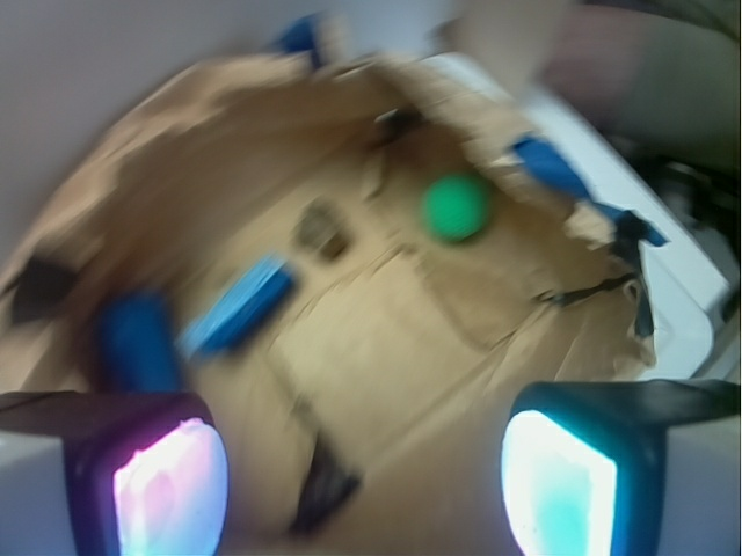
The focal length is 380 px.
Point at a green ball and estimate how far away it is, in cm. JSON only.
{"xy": [453, 207], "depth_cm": 22.5}
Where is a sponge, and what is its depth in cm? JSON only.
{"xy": [237, 308], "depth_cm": 21.0}
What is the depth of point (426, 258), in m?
0.245
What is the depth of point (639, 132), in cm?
39.4
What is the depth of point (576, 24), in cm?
36.2
